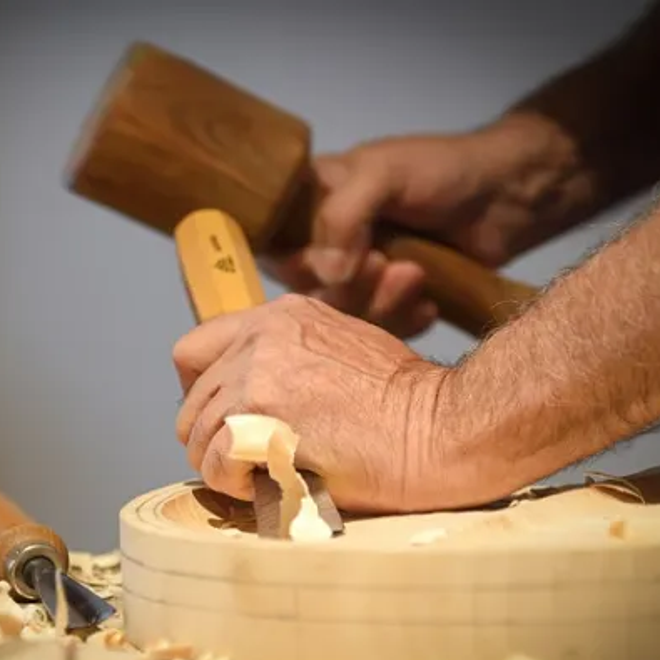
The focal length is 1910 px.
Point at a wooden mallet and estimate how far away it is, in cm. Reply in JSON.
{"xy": [243, 176], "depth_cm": 116.4}
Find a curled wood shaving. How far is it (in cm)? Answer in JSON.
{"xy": [279, 470], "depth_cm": 91.1}
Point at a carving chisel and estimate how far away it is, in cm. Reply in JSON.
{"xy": [234, 293], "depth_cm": 107.6}
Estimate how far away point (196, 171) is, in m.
1.151
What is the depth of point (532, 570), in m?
0.816
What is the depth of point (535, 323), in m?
0.922
